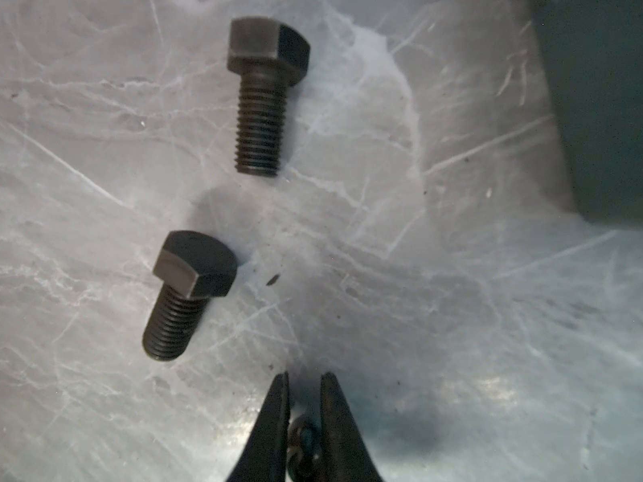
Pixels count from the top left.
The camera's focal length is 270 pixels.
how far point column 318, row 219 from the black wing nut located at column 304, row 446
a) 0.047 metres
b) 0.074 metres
b
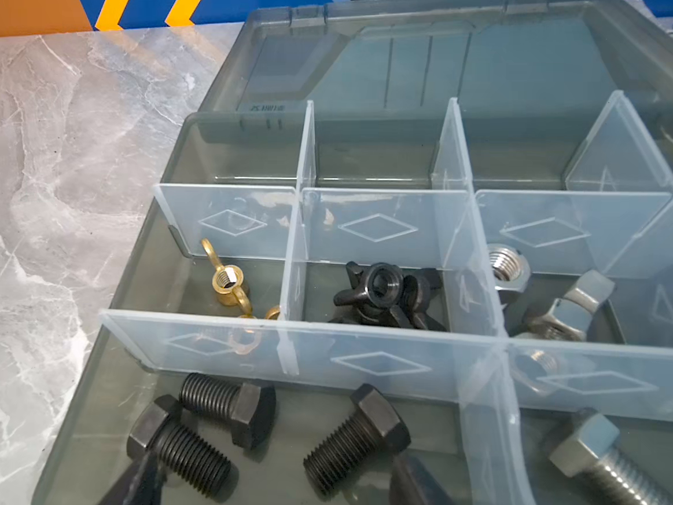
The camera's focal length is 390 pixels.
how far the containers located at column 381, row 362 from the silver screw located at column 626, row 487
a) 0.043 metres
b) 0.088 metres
b
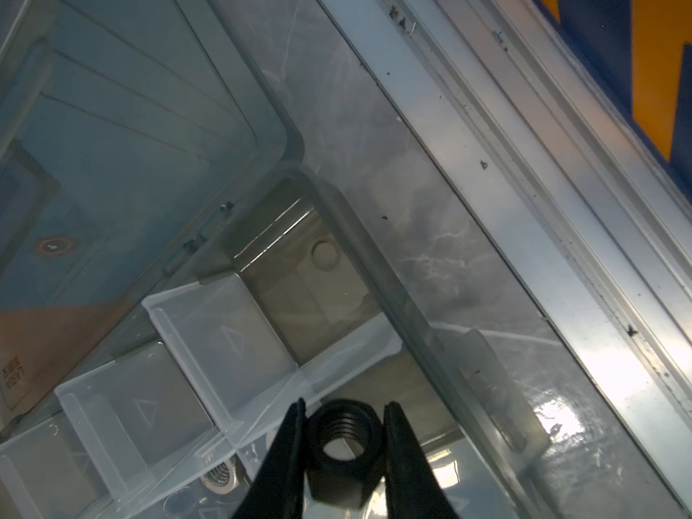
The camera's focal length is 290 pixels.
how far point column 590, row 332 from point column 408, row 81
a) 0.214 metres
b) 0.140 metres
b
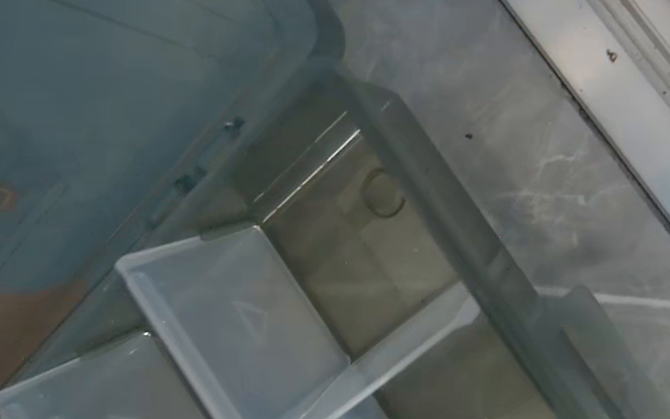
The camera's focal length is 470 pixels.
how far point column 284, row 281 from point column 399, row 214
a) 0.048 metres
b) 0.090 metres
a
